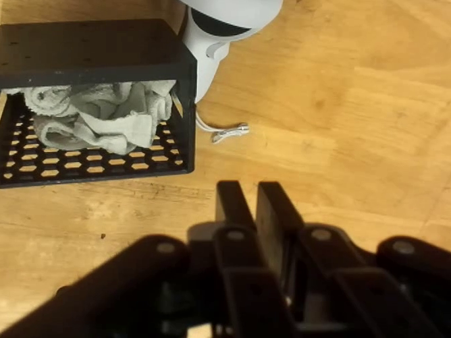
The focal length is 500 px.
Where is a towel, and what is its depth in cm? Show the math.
Pixel: (98, 115)
Edge pixels: (34, 122), (170, 116)
Apparent span = √((170 − 34)² + (122 − 116)²) = 136 px
Actual span ≈ 9.7 cm
Depth = focal length × actual span ÷ apparent span = 500 × 9.7 ÷ 136 = 35.7 cm
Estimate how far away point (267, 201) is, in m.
0.16
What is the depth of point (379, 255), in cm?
12.3
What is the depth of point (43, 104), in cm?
34.5
